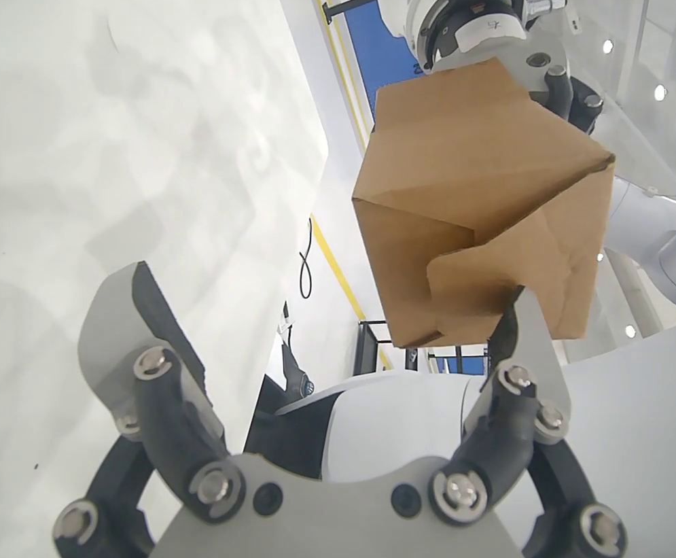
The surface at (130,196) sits 22 centimeters from the camera.
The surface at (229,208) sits 32 centimeters from the camera.
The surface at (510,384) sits 8 centimeters from the camera.
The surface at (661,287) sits 42 centimeters from the camera.
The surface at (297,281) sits 173 centimeters from the camera.
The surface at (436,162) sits 11 centimeters from the camera.
